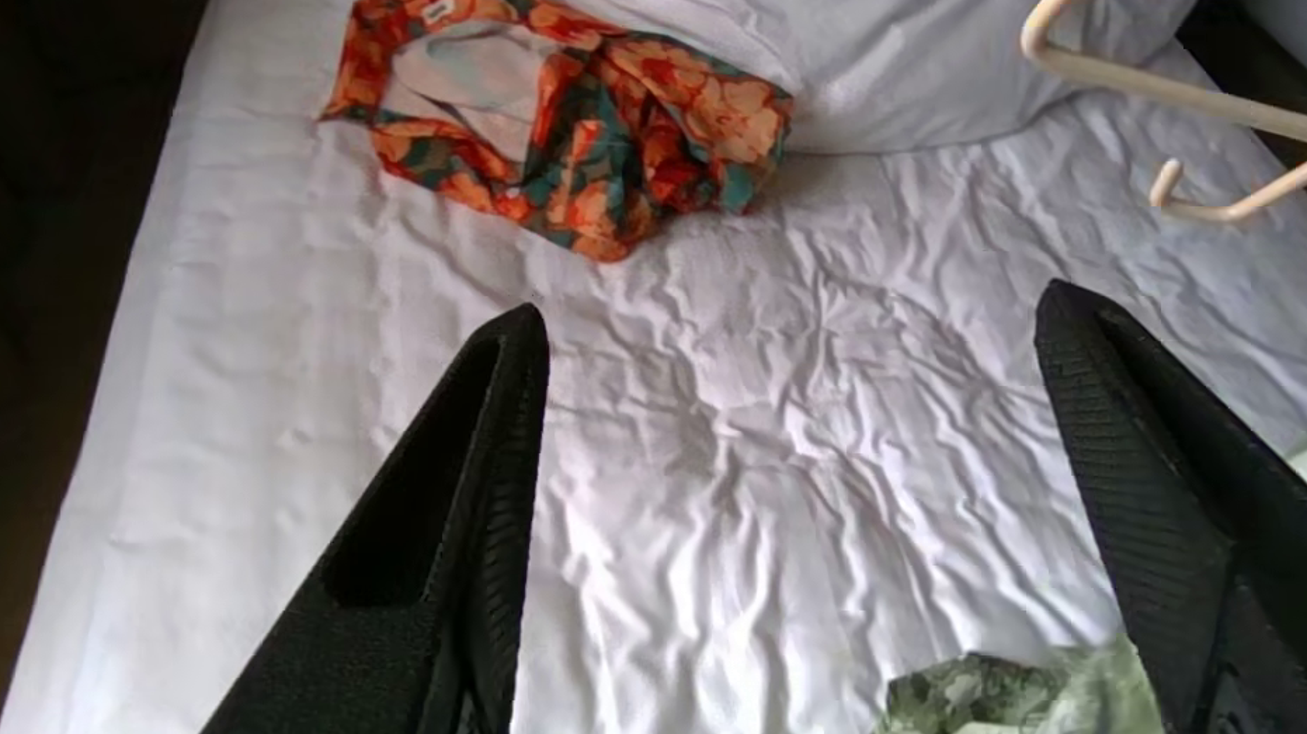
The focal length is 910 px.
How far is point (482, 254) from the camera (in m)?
0.806
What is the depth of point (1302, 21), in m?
1.580
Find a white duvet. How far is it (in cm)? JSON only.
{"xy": [814, 529], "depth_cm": 66.1}
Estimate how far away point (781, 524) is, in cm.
66.2
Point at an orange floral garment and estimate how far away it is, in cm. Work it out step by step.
Position in the image: (659, 125)
Endpoints: (509, 217), (594, 18)
Apparent span = √((594 - 509)² + (217 - 18)²) = 216 px
Physical span ≈ 19.9 cm
Depth = focal length × physical span / apparent span = 910 × 19.9 / 216 = 83.8 cm
